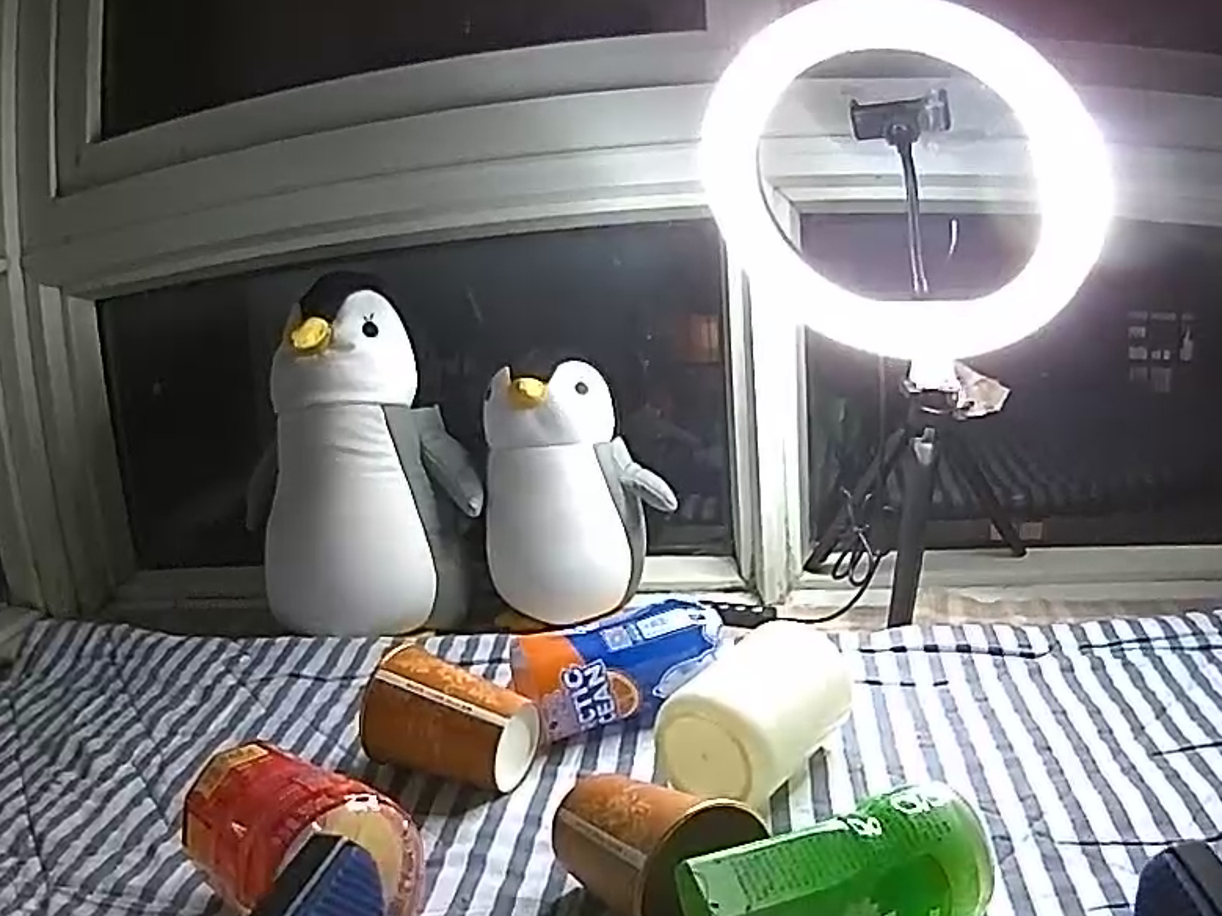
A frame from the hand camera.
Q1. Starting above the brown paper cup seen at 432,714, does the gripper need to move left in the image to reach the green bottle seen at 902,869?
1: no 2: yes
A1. 1

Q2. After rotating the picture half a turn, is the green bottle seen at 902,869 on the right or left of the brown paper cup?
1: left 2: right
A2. 1

